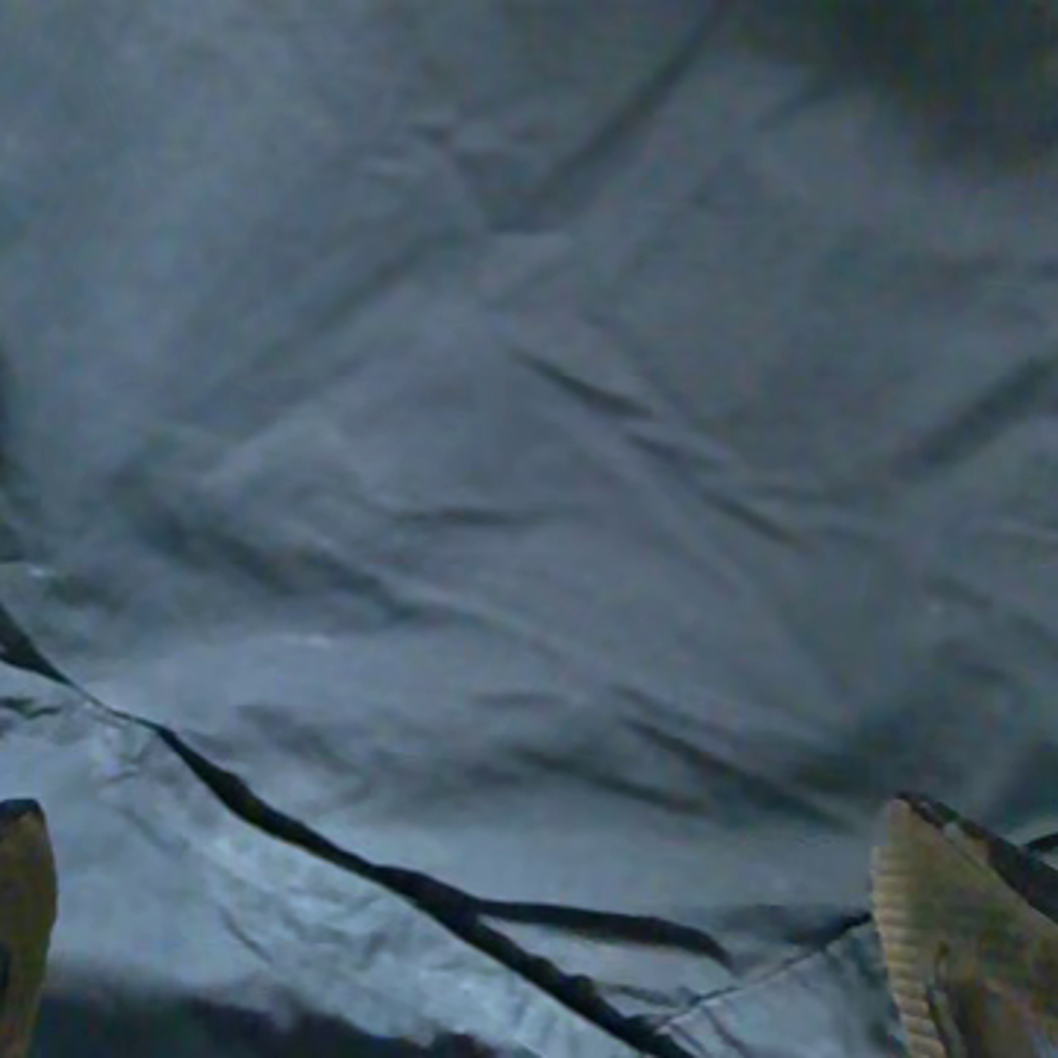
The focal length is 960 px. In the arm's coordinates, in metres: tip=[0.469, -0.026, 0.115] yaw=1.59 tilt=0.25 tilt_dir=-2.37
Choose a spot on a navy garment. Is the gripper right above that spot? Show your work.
Navy garment: at (518, 442)
Going straight down, the gripper lands at: (555, 548)
Offset right in the image ≈ -0.009 m
Offset up in the image ≈ 0.024 m
Image right, in the arm's axes = (cos(yaw), sin(yaw)) = (cos(1.59), sin(1.59)) = (-0.019, 1.000)
Image up, in the arm's axes = (-sin(yaw), cos(yaw)) = (-1.000, -0.019)
Move = offset right · image right + offset up · image up = -0.009 · (-0.019, 1.000) + 0.024 · (-1.000, -0.019) = (-0.024, -0.009) m
Goal = tip + move = (0.469, -0.026) + (-0.024, -0.009) = (0.445, -0.035) m
Length of the move = √((-0.024)² + (-0.009)²) = 0.026 m
Lined up (within 0.02 m)? 0.026 ≥ 0.02, so no
